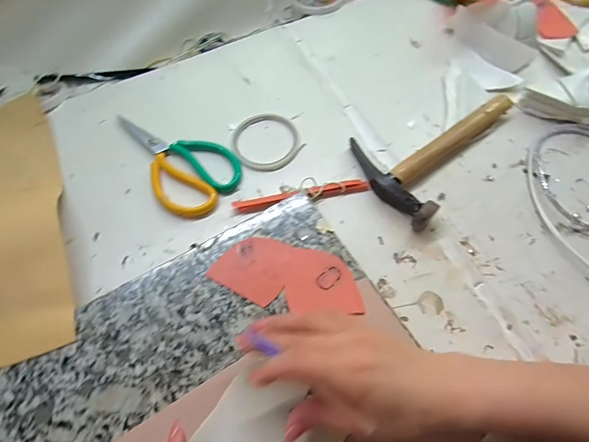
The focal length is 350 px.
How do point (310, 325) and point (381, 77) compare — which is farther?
point (381, 77)

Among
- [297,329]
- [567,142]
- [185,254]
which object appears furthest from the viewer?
[567,142]

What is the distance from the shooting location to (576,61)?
1.708 ft

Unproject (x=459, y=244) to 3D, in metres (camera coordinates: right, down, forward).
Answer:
(0.186, 0.026, 0.390)

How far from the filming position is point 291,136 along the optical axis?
45.6cm

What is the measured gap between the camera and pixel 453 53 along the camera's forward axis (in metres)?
0.53

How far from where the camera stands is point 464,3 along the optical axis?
54.6 cm

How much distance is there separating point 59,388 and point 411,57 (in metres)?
0.60

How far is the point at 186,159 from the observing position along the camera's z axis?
0.43 meters

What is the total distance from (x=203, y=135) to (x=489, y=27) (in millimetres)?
444

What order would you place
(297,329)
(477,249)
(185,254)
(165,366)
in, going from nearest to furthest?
(297,329) → (165,366) → (185,254) → (477,249)

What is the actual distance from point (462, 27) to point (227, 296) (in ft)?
1.77

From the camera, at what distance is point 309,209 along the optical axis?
0.38 metres

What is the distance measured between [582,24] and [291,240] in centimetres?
63.4

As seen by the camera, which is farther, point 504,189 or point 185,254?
point 504,189

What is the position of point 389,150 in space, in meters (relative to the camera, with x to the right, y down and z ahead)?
(0.123, -0.092, 0.448)

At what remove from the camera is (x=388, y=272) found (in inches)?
14.62

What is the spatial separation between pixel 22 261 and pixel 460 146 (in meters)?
0.52

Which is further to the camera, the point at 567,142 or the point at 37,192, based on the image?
the point at 567,142

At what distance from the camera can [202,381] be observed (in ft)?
0.98

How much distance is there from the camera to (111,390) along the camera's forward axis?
294 mm

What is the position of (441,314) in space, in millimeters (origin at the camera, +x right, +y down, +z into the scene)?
(149, 95, 352)

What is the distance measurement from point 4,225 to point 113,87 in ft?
0.80
